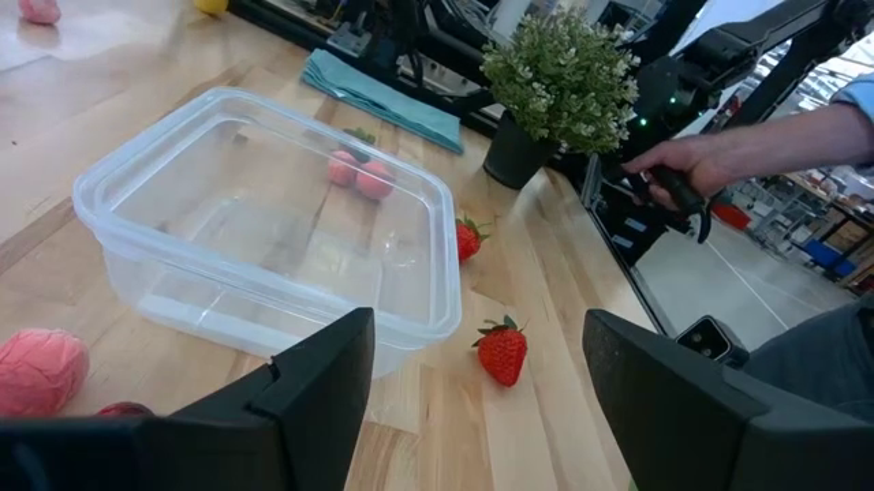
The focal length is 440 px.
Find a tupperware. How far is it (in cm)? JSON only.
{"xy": [275, 109], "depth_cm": 31.0}
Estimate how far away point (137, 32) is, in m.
0.442
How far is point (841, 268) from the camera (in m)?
3.771
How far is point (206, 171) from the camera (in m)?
0.289
